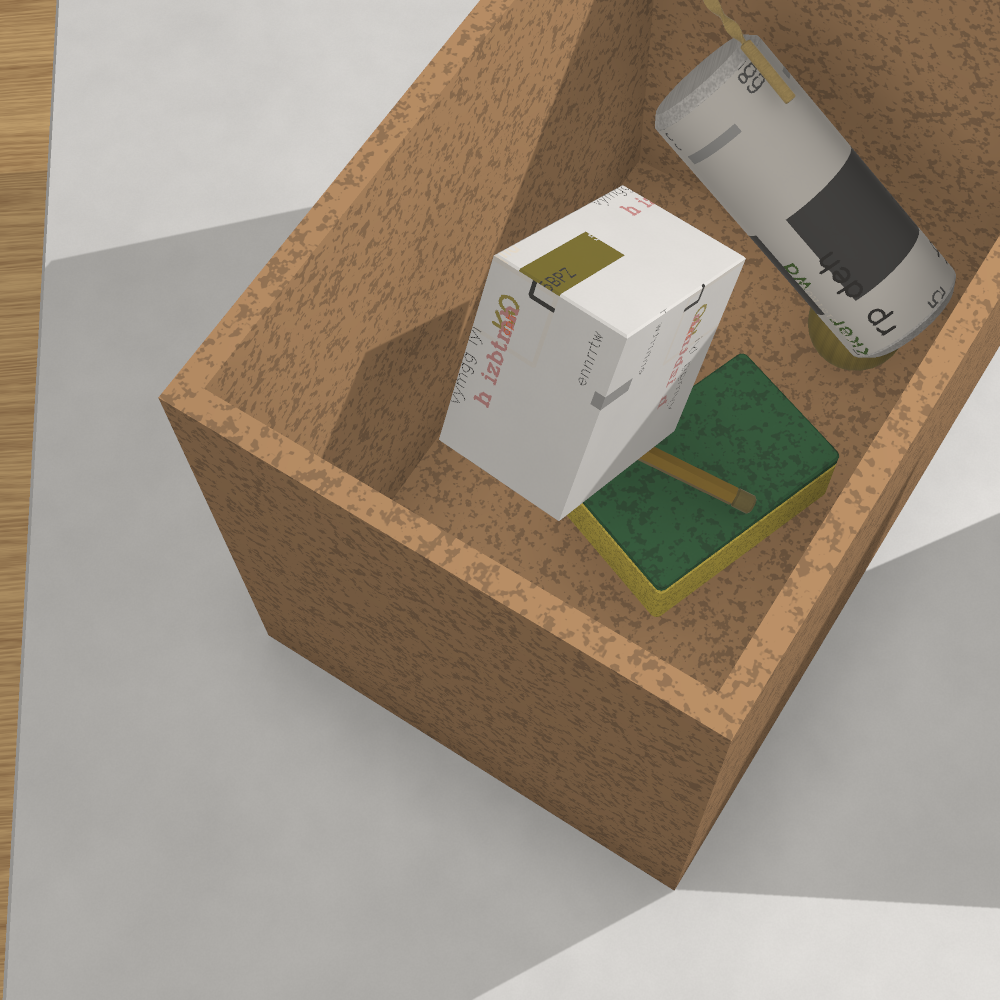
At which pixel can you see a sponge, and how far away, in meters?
(690, 524), 0.677 meters

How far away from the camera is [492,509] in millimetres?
723

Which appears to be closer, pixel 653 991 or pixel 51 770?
pixel 653 991

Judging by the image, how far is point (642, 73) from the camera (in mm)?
730

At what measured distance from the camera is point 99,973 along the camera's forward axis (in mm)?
650

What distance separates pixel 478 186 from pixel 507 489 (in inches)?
6.07

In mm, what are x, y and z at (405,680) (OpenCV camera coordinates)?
(-36, 68, 626)

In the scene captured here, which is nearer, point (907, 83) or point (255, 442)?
point (255, 442)

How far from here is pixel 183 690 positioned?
0.697 metres

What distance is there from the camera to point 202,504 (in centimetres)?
73.1

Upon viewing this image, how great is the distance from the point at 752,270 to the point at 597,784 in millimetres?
288

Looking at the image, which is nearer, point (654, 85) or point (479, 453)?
point (479, 453)

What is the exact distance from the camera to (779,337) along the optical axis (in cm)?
75.4

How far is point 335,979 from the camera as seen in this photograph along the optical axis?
0.647 m

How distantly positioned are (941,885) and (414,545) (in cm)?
29.9

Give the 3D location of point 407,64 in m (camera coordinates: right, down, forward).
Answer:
(-0.046, -0.217, 0.825)

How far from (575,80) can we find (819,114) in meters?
0.097

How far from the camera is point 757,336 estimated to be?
75.5 cm
